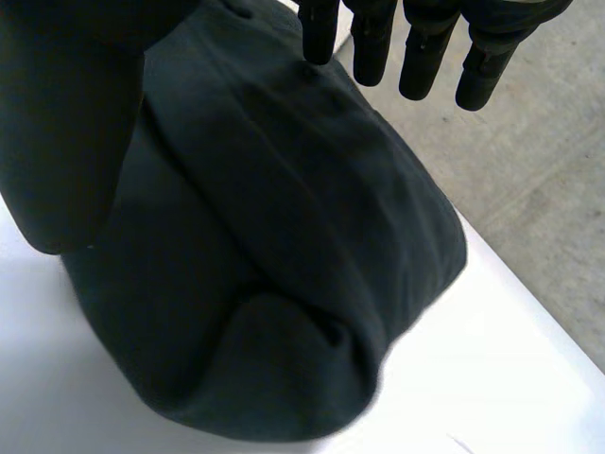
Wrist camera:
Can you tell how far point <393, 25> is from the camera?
about 85.5 cm

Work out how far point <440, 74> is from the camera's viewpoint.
about 76.6 cm

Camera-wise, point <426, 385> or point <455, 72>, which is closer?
point <426, 385>

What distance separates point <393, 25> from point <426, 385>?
about 86.2 cm

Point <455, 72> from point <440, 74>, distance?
about 3.1 cm

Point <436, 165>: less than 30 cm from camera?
no

